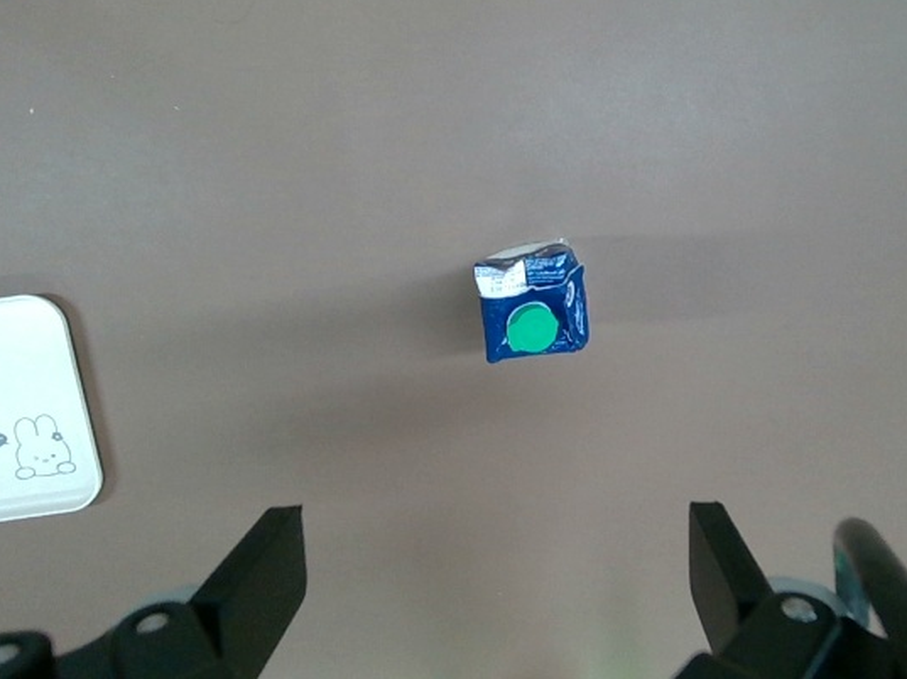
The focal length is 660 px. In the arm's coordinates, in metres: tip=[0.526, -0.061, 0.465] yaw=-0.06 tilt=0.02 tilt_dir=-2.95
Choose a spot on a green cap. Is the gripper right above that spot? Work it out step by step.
Green cap: at (531, 328)
Spot straight below the gripper: (526, 320)
Gap right in the picture ≈ 0.002 m
Gap up in the picture ≈ -0.006 m
Picture right, in the arm's axes = (cos(yaw), sin(yaw)) = (cos(-0.06), sin(-0.06)) = (0.998, -0.060)
Picture up, in the arm's axes = (-sin(yaw), cos(yaw)) = (0.060, 0.998)
Move = gap right * picture right + gap up * picture up = 0.002 * (0.998, -0.060) + (-0.006) * (0.060, 0.998) = (0.002, -0.006) m
New position = tip + move = (0.526, -0.061) + (0.002, -0.006) = (0.528, -0.067) m
Distance to move = sqrt(0.002^2 + (-0.006)^2) = 0.006 m
Lined up (within 0.02 m)? 0.006 < 0.02, so yes
